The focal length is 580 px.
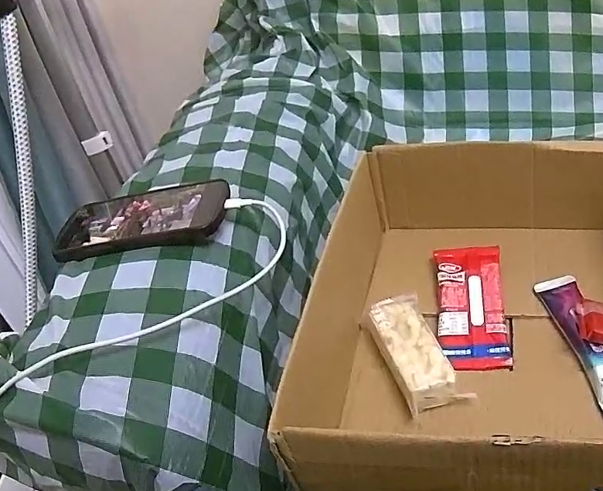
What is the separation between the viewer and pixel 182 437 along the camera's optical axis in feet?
1.131

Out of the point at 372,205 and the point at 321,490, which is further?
the point at 372,205

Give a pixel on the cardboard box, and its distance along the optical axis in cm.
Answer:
(500, 480), 28.6 cm

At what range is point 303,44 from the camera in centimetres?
77.1

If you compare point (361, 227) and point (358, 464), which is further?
point (361, 227)

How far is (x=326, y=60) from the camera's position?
2.582ft

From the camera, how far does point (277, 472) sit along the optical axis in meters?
0.409

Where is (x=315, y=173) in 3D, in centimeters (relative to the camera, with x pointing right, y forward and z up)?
(1.4, 64.9, 8.1)

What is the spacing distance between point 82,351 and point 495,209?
1.329ft

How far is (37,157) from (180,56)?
35.5 centimetres

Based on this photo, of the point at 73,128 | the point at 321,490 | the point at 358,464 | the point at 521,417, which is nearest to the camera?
the point at 358,464

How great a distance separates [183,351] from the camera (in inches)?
15.10

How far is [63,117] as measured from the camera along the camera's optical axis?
0.876 m

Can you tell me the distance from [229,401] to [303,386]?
6.0 cm

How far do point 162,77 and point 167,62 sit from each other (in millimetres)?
34

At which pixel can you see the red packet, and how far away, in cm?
[471, 307], 47.2 cm

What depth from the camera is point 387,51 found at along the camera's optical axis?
2.518ft

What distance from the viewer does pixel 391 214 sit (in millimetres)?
594

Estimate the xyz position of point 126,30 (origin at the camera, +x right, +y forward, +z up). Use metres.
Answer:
(-0.358, 1.061, 0.434)
